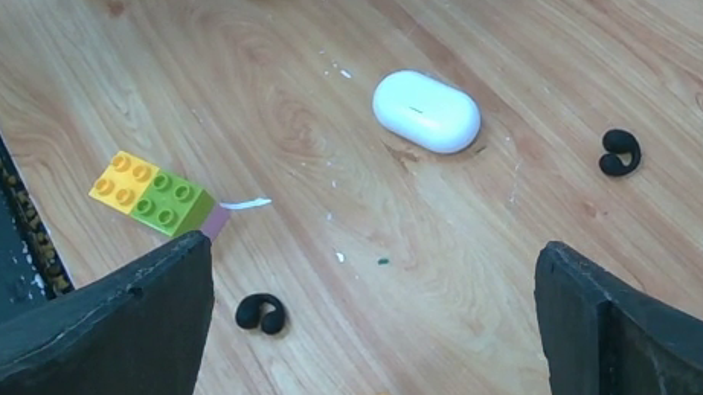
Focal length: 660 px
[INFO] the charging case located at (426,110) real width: 4 cm
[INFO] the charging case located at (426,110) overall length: 7 cm
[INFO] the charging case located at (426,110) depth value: 38 cm
